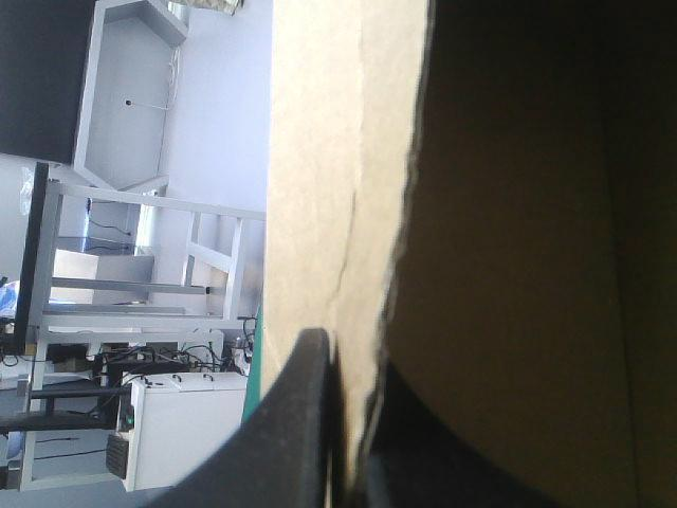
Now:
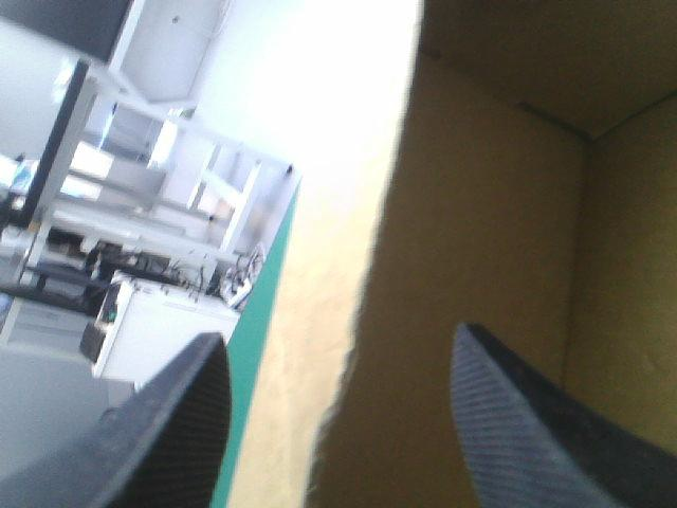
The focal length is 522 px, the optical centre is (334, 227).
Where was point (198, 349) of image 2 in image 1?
on the gripper
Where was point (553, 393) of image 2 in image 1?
on the gripper
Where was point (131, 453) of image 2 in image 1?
on the gripper
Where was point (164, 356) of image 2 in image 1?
[194, 445]
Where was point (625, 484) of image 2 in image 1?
on the gripper
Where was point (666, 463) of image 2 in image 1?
on the gripper
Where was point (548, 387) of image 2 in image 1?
on the gripper
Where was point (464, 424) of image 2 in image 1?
on the gripper
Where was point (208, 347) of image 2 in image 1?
on the gripper
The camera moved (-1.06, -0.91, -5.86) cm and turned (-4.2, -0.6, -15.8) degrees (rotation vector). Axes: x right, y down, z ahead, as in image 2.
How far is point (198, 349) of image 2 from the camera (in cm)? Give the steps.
Same point in image 1: it moves with the camera, so can't triangulate
Depth ≈ 10.5 cm
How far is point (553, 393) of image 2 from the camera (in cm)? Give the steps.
Same point in image 1: it moves with the camera, so can't triangulate
Depth ≈ 8.7 cm
